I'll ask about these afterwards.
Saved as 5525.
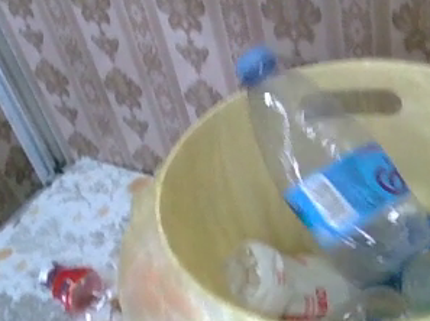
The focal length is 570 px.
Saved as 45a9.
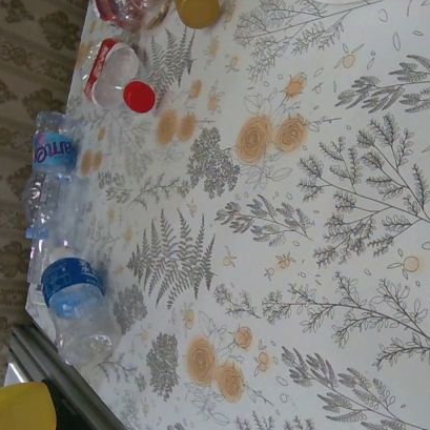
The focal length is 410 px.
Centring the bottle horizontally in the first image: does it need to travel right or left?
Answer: left
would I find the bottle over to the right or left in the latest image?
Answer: left
